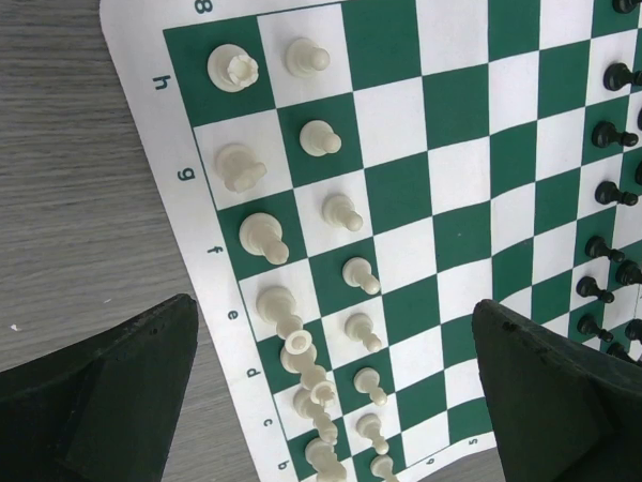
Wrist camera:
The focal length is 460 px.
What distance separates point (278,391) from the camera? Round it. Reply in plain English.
10 inches or so.
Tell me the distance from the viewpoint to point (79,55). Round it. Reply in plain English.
Roughly 7 inches.
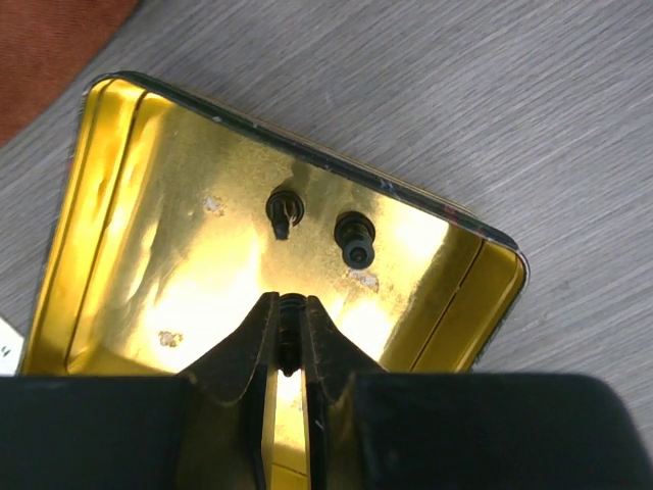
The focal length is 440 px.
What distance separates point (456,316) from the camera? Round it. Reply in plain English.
8 inches or so.
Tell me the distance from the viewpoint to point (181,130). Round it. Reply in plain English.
Roughly 8 inches.
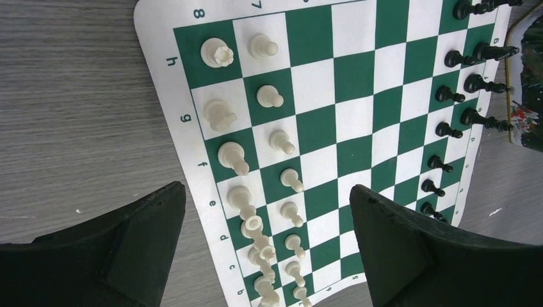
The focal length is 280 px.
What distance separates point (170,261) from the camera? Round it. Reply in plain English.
5 inches or so.
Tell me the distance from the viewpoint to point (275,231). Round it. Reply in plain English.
Roughly 10 inches.
